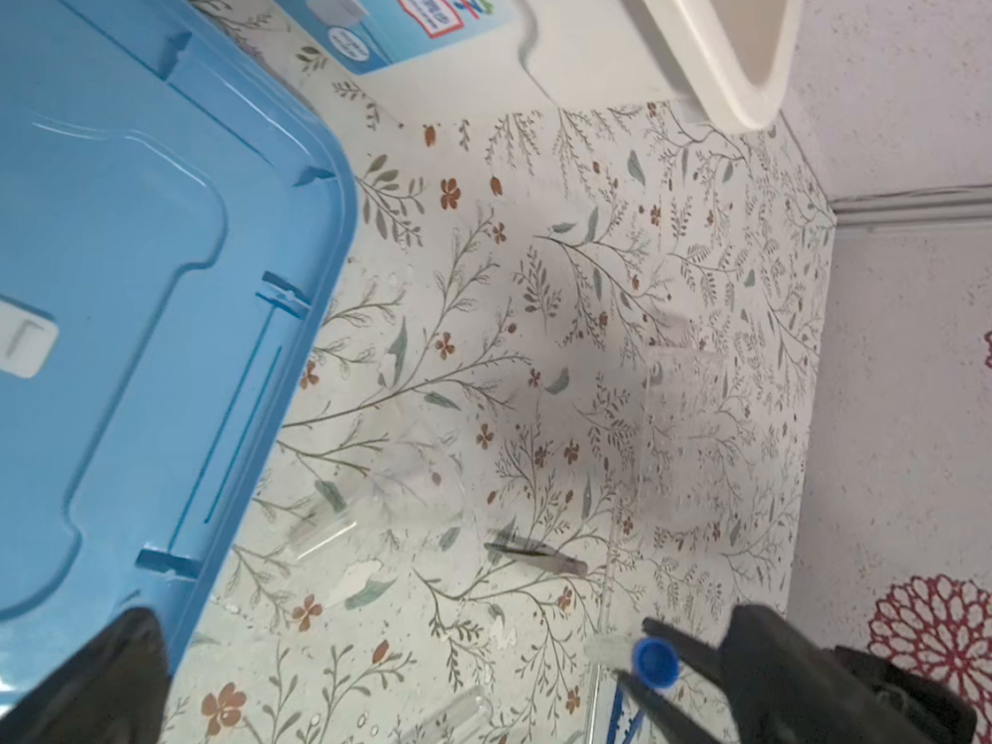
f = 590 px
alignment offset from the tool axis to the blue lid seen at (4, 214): Left by 14.0 cm / up by 2.5 cm.
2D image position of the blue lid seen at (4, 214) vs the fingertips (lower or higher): Higher.
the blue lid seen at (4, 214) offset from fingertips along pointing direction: 12.2 cm.
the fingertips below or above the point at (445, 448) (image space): Below.
